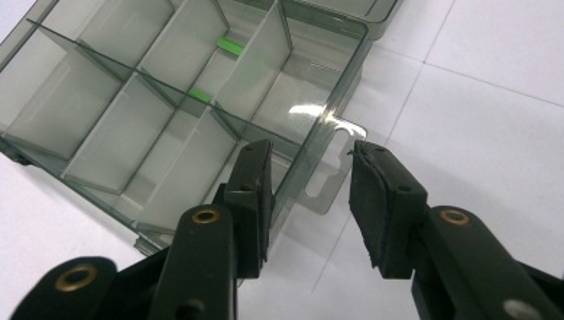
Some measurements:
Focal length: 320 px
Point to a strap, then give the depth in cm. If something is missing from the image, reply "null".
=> null
